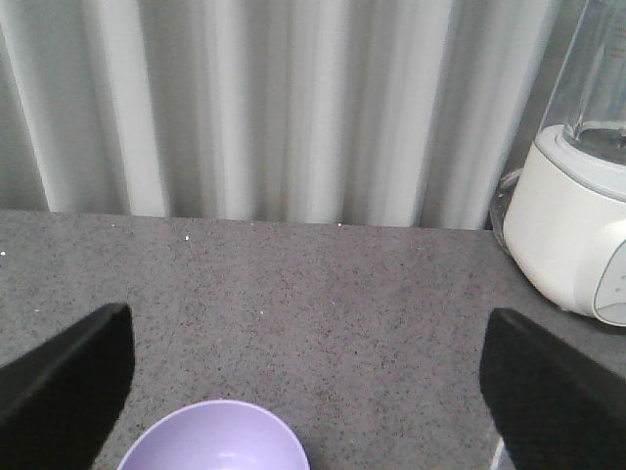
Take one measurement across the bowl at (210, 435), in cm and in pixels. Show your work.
Actual size ≈ 11.2 cm
Edges: (142, 435), (294, 435)
Size in the image = 294 − 142 = 152 px
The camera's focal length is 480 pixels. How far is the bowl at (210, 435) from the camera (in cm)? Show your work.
Distance = focal length × actual size / size in the image = 480 × 11.2 / 152 = 35.4 cm
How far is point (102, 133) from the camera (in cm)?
70.6
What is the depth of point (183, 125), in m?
0.674
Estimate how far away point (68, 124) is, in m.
0.671
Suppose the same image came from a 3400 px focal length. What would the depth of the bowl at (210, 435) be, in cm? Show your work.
Distance = focal length × actual size / size in the image = 3400 × 11.2 / 152 = 250.5 cm
